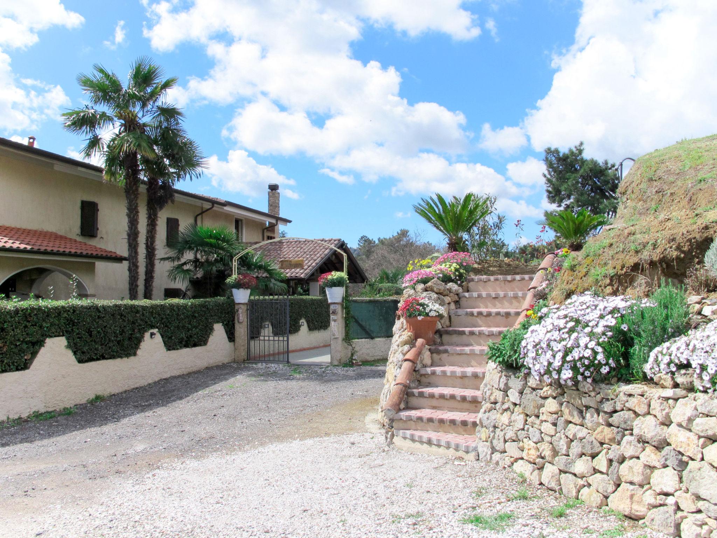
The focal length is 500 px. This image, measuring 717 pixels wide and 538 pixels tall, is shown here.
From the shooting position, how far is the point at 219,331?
44.1ft

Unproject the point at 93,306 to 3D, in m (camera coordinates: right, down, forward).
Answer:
(-5.02, 0.71, 9.56)

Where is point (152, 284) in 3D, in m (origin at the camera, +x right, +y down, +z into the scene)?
(-6.43, 0.50, 15.78)

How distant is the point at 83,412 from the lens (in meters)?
8.84

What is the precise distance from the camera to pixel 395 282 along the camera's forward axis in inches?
901

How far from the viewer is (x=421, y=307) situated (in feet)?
24.3

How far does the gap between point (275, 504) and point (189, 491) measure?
3.26ft

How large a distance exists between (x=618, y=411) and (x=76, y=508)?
4863mm

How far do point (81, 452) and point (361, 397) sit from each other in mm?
4628

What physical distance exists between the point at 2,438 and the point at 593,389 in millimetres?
7924

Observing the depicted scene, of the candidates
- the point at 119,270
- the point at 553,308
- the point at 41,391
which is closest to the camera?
the point at 553,308

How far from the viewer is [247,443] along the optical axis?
6645 millimetres

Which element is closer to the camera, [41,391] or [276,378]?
[41,391]

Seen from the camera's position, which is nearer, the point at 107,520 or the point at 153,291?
the point at 107,520

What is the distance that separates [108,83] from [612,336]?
14.8 m

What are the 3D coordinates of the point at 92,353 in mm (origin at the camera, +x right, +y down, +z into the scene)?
(-5067, 1618, 9617)

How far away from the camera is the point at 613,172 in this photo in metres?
25.6

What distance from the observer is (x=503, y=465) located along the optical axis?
200 inches

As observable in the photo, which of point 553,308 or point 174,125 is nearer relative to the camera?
point 553,308

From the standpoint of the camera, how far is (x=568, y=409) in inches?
174

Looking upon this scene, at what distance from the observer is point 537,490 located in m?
4.54

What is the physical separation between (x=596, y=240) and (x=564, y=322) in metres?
2.39

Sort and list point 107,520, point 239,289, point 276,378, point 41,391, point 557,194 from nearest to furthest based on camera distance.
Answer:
point 107,520
point 41,391
point 276,378
point 239,289
point 557,194
